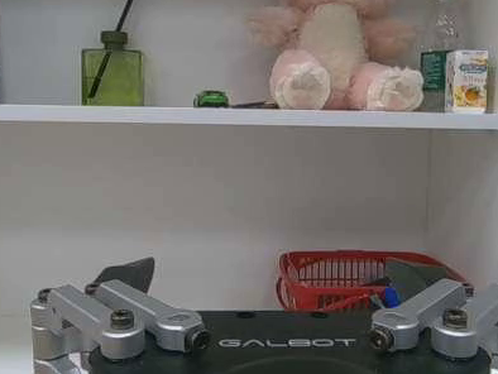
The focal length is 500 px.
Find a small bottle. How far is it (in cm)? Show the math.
Pixel: (113, 67)
Edge pixels: (82, 68), (142, 68)
Size in pixels = 142 - 82 = 60 px
Actual size: about 8.9 cm
Depth = focal length * actual size / size in pixels = 500 * 8.9 / 60 = 74.2 cm
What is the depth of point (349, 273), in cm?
81.8
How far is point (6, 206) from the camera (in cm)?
79.9
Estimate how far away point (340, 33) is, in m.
0.68
